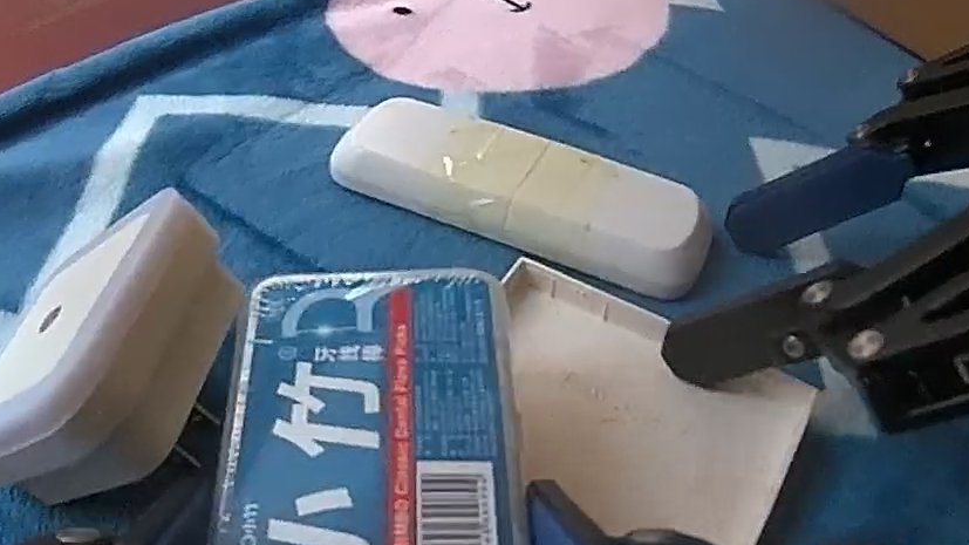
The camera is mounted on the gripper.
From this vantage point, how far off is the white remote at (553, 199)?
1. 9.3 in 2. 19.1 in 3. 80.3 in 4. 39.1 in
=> 1
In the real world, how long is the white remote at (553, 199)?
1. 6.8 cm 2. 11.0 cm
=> 2
